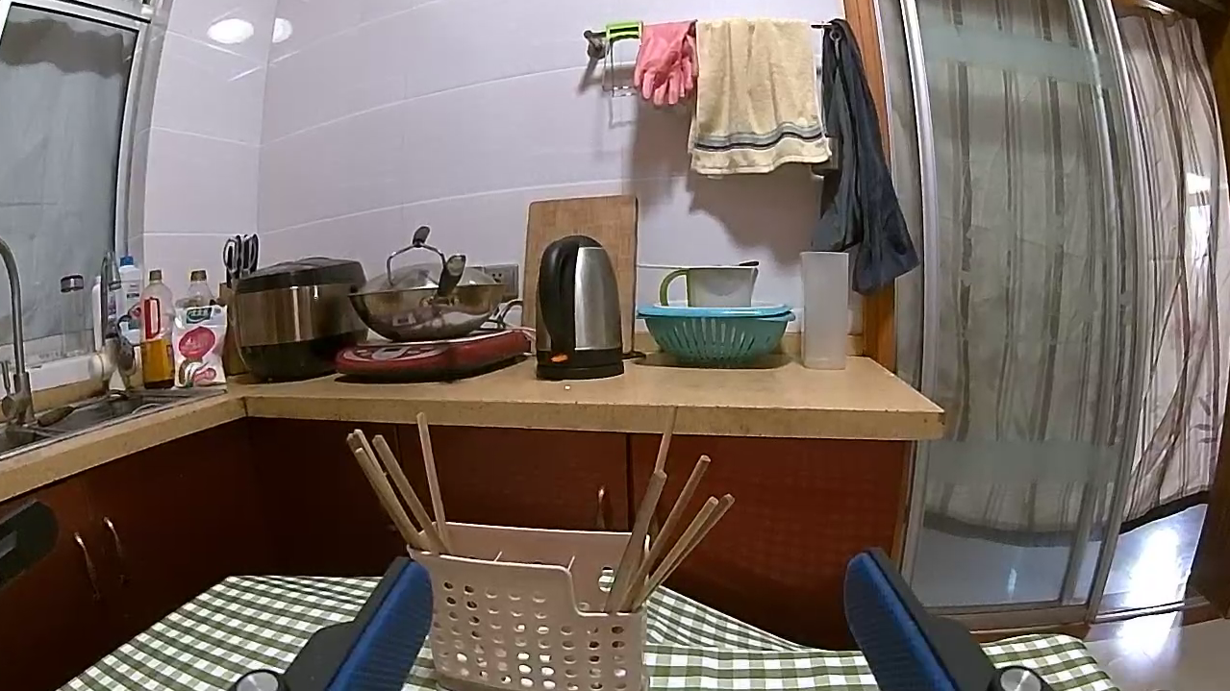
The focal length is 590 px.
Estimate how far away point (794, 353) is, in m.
1.19
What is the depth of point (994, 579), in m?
1.48
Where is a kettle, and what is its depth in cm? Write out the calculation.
Location: (575, 294)
Opposite edges: (537, 309), (619, 305)
Size in the image = √((619 − 537)² + (309 − 305)²) = 82 px
Physical size ≈ 13.6 cm
Depth = focal length × physical size / size in the image = 590 × 13.6 / 82 = 97.9 cm
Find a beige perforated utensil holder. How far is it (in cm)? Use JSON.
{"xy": [522, 632], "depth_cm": 41.9}
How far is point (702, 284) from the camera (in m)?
1.08
